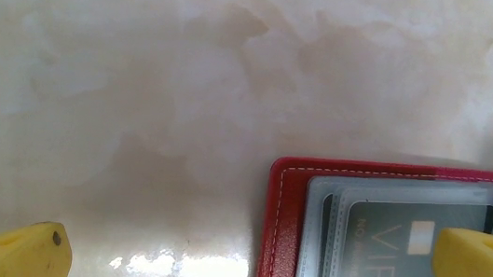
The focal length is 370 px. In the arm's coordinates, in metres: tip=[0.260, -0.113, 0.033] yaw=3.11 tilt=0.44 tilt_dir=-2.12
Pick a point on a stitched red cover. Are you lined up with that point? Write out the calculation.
Stitched red cover: at (293, 173)
Spot straight below the gripper: (235, 213)
Offset right in the picture ≈ 0.018 m
Offset up in the picture ≈ 0.013 m
Picture right, in the arm's axes = (cos(yaw), sin(yaw)) = (cos(3.11), sin(3.11)) = (-1.000, 0.032)
Picture up, in the arm's axes = (-sin(yaw), cos(yaw)) = (-0.032, -1.000)
Move = offset right × picture right + offset up × picture up = 0.018 × (-1.000, 0.032) + 0.013 × (-0.032, -1.000) = (-0.018, -0.012) m
New position = tip + move = (0.260, -0.113) + (-0.018, -0.012) = (0.242, -0.125) m
Distance to move = √((-0.018)² + (-0.012)²) = 0.022 m
Lined up (within 0.02 m)? 0.022 ≥ 0.02, so no
